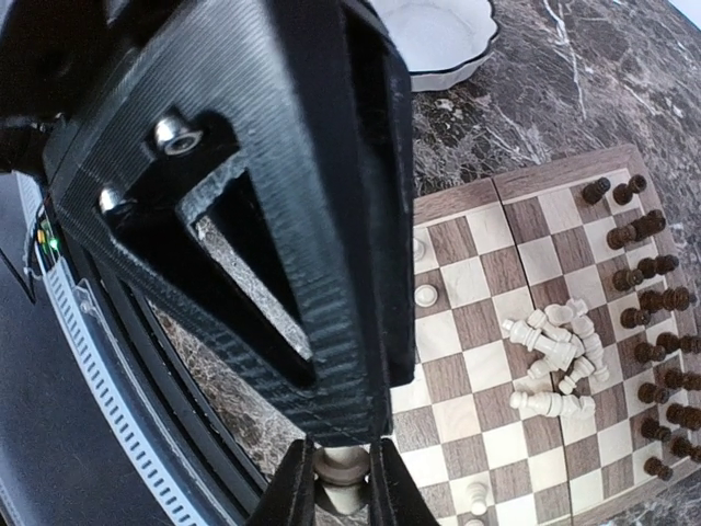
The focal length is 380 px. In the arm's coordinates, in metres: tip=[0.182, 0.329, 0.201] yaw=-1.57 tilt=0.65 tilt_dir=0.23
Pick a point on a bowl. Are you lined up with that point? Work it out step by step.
Bowl: at (440, 42)
Where the gripper would land if it went straight down: (385, 376)
Error right in the image ≈ 0.067 m
Error up in the image ≈ 0.294 m
Image right, in the arm's axes = (cos(yaw), sin(yaw)) = (cos(-1.57), sin(-1.57)) = (0.001, -1.000)
Image up, in the arm's axes = (-sin(yaw), cos(yaw)) = (1.000, 0.001)
Move = error right * image right + error up * image up = 0.067 * (0.001, -1.000) + 0.294 * (1.000, 0.001) = (0.294, -0.067) m
New position = tip + move = (0.182, 0.329) + (0.294, -0.067) = (0.476, 0.262) m
Distance to move = sqrt(0.294^2 + (-0.067)^2) = 0.302 m
Lined up (within 0.02 m)? 0.302 >= 0.02, so no
